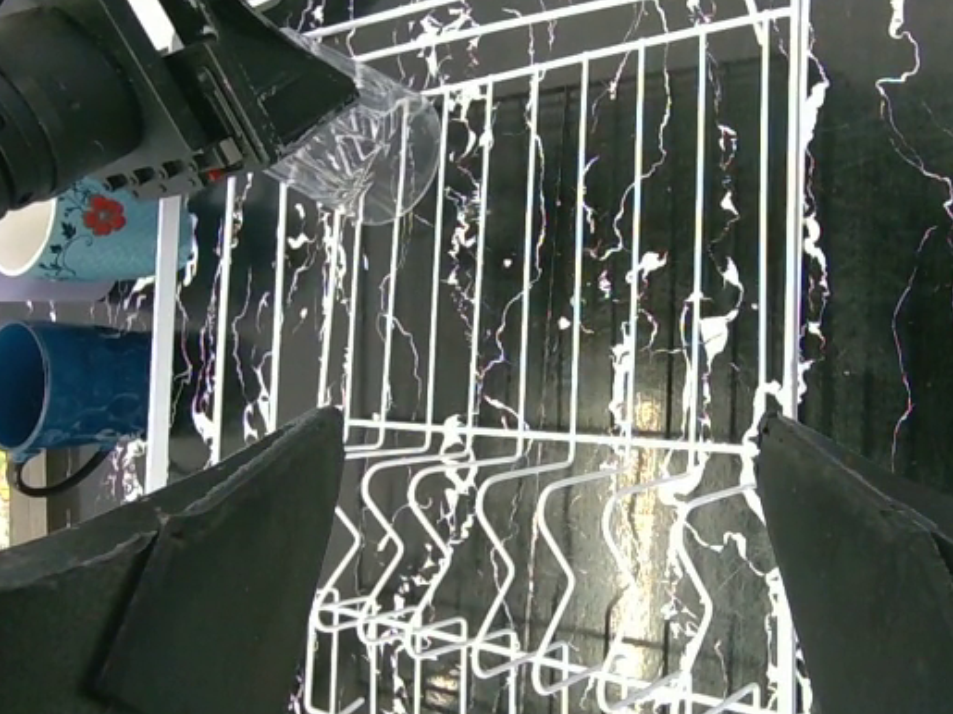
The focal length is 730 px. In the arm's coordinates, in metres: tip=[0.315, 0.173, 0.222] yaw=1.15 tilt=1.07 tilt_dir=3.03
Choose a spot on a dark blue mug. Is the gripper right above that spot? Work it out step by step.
Dark blue mug: at (58, 385)
Going straight down, the gripper lands at: (767, 427)
Error right in the picture ~ -0.428 m
Error up in the picture ~ 0.028 m
Picture right, in the arm's axes = (cos(yaw), sin(yaw)) = (cos(1.15), sin(1.15)) = (0.408, 0.913)
Picture up, in the arm's axes = (-sin(yaw), cos(yaw)) = (-0.913, 0.408)
Move = error right * picture right + error up * picture up = -0.428 * (0.408, 0.913) + 0.028 * (-0.913, 0.408) = (-0.200, -0.379) m
Target = tip + move = (0.315, 0.173) + (-0.200, -0.379) = (0.115, -0.206) m
Distance to move = sqrt((-0.200)**2 + (-0.379)**2) = 0.429 m
Lined up (within 0.02 m)? 0.429 >= 0.02, so no
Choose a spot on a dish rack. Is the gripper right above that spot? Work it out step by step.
Dish rack: at (556, 357)
Going straight down, the gripper lands at: (767, 427)
Error right in the picture ~ -0.107 m
Error up in the picture ~ 0.036 m
Picture right, in the arm's axes = (cos(yaw), sin(yaw)) = (cos(1.15), sin(1.15)) = (0.408, 0.913)
Picture up, in the arm's axes = (-sin(yaw), cos(yaw)) = (-0.913, 0.408)
Move = error right * picture right + error up * picture up = -0.107 * (0.408, 0.913) + 0.036 * (-0.913, 0.408) = (-0.077, -0.083) m
Target = tip + move = (0.315, 0.173) + (-0.077, -0.083) = (0.238, 0.090) m
Distance to move = sqrt((-0.077)**2 + (-0.083)**2) = 0.113 m
Lined up (within 0.02 m)? 0.113 >= 0.02, so no
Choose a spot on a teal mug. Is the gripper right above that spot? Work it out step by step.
Teal mug: at (91, 233)
Going straight down, the gripper lands at: (767, 427)
Error right in the picture ~ -0.388 m
Error up in the picture ~ 0.120 m
Picture right, in the arm's axes = (cos(yaw), sin(yaw)) = (cos(1.15), sin(1.15)) = (0.408, 0.913)
Picture up, in the arm's axes = (-sin(yaw), cos(yaw)) = (-0.913, 0.408)
Move = error right * picture right + error up * picture up = -0.388 * (0.408, 0.913) + 0.120 * (-0.913, 0.408) = (-0.268, -0.305) m
Target = tip + move = (0.315, 0.173) + (-0.268, -0.305) = (0.047, -0.132) m
Distance to move = sqrt((-0.268)**2 + (-0.305)**2) = 0.406 m
Lined up (within 0.02 m)? 0.406 >= 0.02, so no
